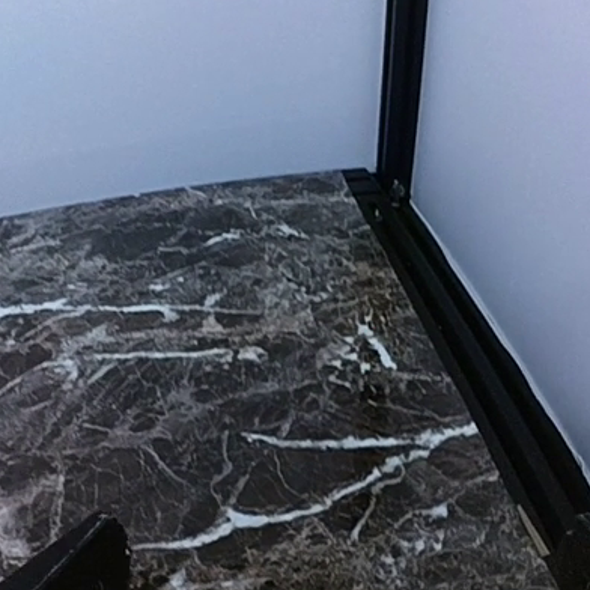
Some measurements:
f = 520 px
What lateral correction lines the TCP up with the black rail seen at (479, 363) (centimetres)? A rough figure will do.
8 centimetres to the right
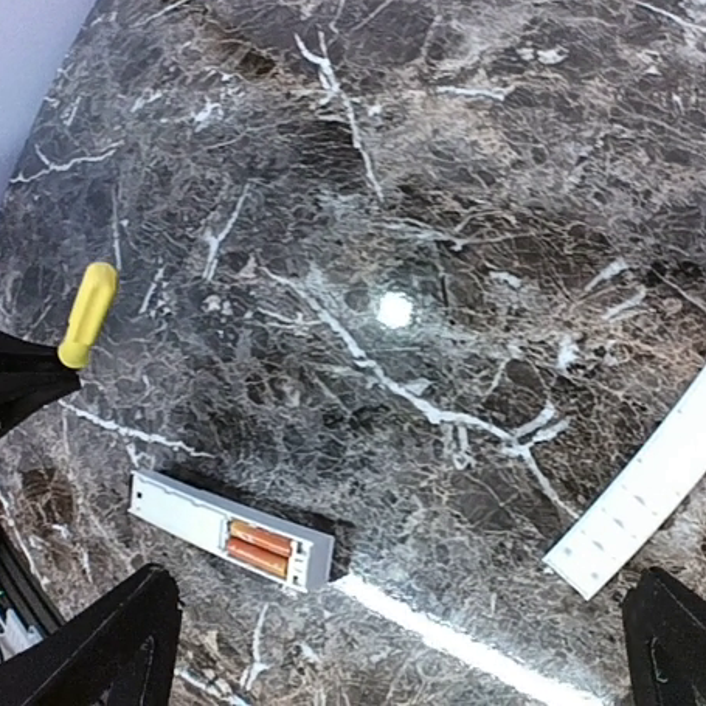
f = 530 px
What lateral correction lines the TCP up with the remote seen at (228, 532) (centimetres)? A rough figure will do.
10 centimetres to the left
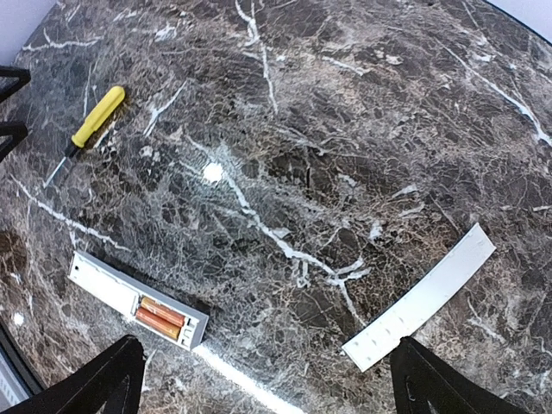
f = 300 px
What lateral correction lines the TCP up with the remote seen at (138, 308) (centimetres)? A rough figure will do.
11 centimetres to the left
